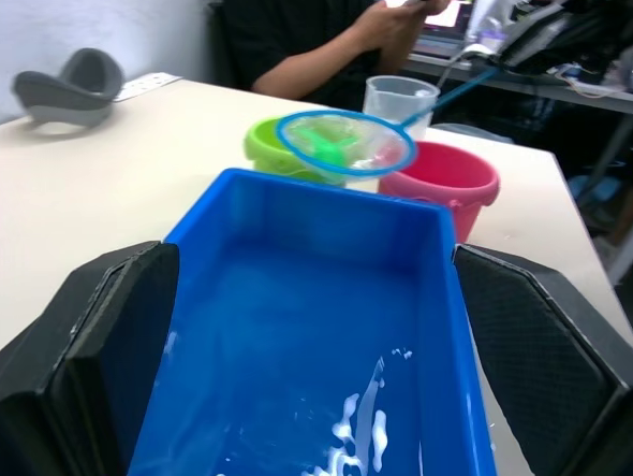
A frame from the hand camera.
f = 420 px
Which sits closer to the camera, pixel (338, 74) or pixel (557, 464), in this frame?
Answer: pixel (557, 464)
What is the depth value of pixel (236, 399) in cm? Just the number.
Answer: 26.3
If I drew a straight line from pixel (557, 464) to pixel (338, 74), how long would it be in cm? Just the number.
Answer: 101.9
Let me check the distance from pixel (285, 217) to pixel (514, 428). In cm, please. Just the number.
Answer: 30.4
Let me check the distance from pixel (236, 399) to pixel (426, 228). In cm, please. Just the number.
Answer: 20.0
